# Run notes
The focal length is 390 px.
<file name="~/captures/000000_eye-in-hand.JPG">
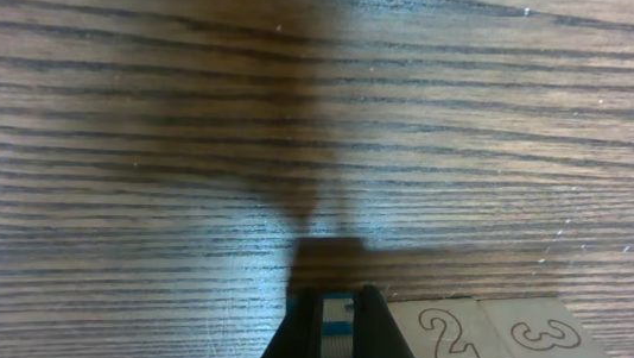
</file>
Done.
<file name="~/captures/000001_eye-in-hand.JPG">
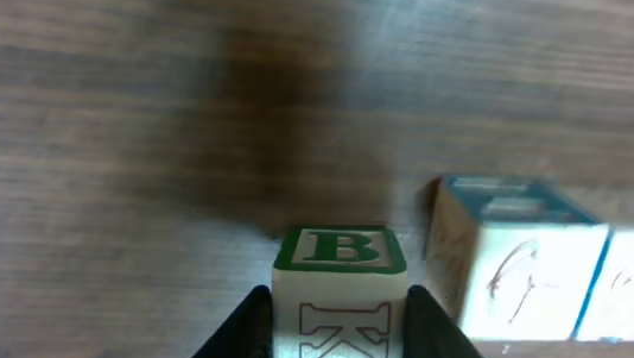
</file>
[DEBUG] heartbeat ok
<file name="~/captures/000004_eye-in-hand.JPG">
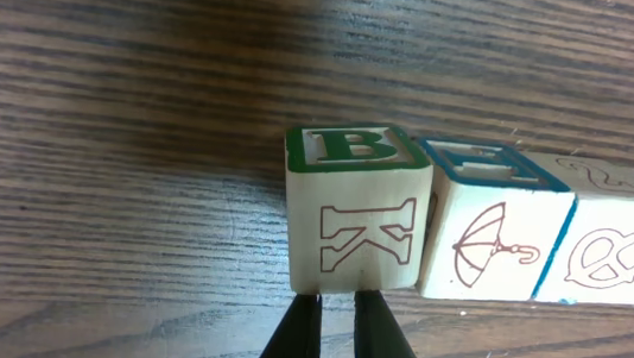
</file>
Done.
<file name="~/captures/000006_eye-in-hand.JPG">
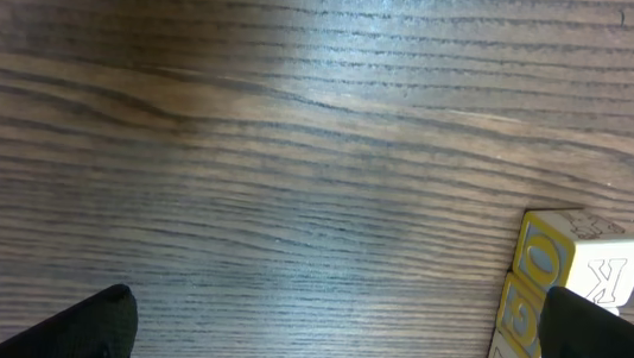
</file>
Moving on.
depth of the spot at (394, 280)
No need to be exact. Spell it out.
sixteen centimetres

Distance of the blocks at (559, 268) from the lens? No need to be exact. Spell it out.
fourteen centimetres

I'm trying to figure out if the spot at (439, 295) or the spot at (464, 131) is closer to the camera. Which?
the spot at (464, 131)

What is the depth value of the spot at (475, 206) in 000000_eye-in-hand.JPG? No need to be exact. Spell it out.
eleven centimetres

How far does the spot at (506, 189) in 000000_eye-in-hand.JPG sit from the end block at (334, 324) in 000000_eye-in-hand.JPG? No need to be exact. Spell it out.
six centimetres

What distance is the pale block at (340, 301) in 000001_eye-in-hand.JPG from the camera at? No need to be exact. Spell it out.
eight centimetres

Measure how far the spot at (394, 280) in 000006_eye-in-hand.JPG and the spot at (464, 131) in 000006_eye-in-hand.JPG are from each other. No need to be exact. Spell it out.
seven centimetres

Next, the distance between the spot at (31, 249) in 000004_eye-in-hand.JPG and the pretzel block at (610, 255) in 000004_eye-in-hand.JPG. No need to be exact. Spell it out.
fifteen centimetres

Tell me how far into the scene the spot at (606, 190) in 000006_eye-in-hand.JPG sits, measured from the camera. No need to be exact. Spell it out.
sixteen centimetres

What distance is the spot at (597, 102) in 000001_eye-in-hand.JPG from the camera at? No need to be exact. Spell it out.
ten centimetres

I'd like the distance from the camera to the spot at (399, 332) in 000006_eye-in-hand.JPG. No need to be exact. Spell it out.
seventeen centimetres

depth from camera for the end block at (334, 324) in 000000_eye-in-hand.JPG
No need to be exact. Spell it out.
ten centimetres

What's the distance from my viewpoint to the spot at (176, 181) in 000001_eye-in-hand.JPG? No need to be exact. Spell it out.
eleven centimetres

